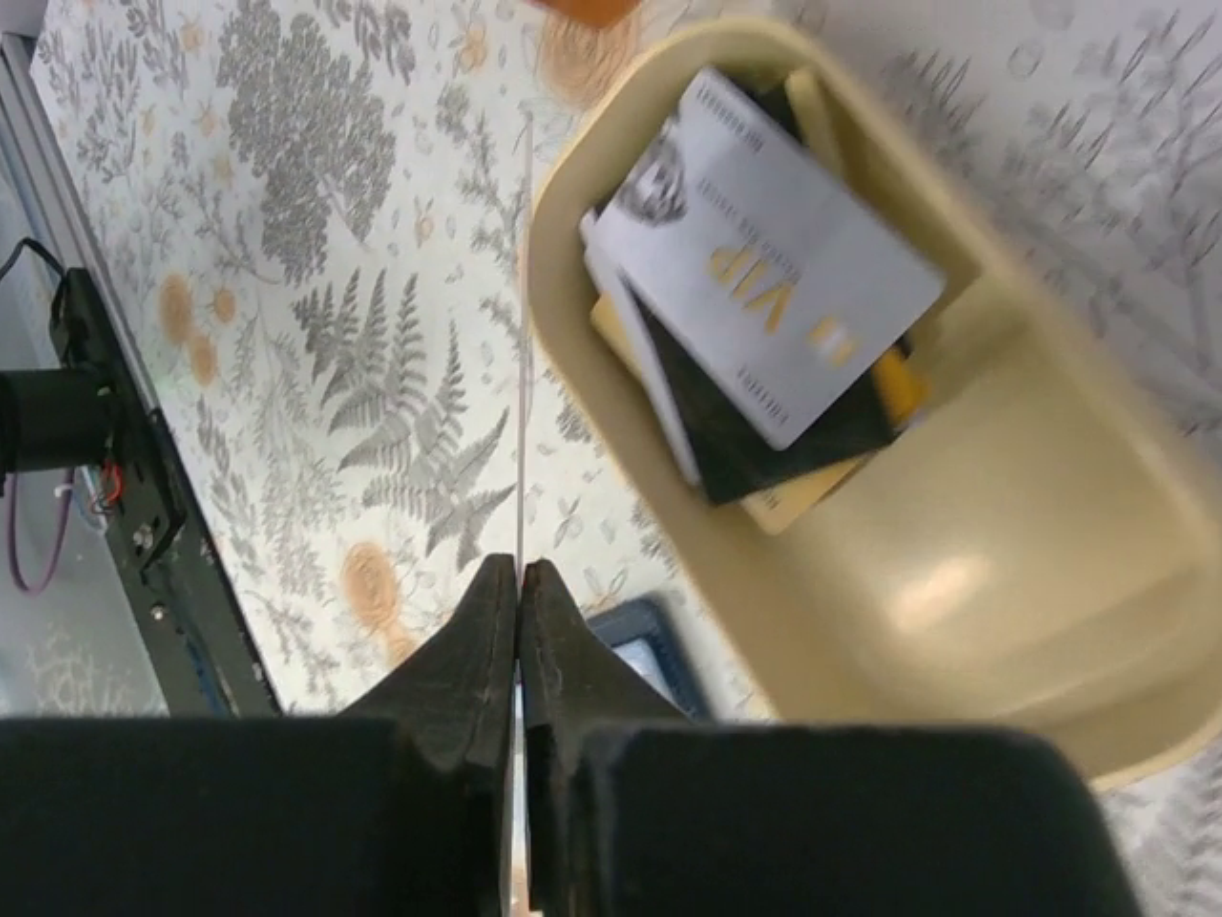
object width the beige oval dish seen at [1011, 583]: 10.1 centimetres
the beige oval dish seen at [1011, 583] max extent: 18.9 centimetres
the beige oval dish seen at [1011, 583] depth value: 19.6 centimetres
